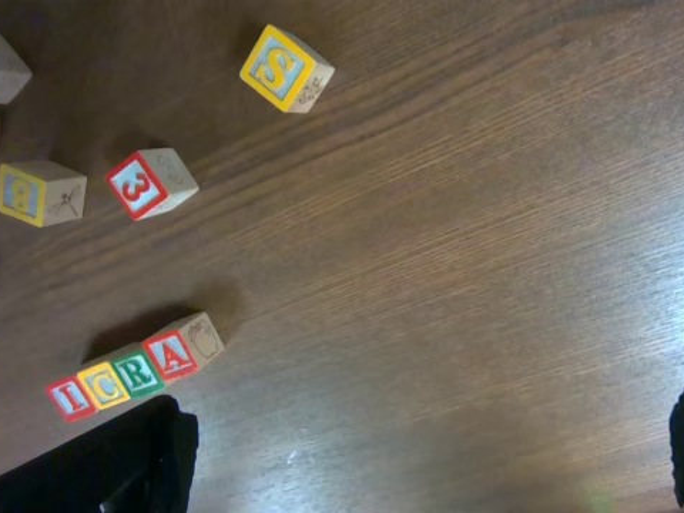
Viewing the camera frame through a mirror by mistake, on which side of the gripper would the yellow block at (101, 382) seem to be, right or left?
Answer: Right
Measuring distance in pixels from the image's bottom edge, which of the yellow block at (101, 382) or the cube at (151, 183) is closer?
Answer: The yellow block
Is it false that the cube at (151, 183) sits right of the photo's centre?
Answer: Yes
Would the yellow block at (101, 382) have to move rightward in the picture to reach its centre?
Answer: Yes
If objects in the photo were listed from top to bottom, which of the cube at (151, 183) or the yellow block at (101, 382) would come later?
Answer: The yellow block
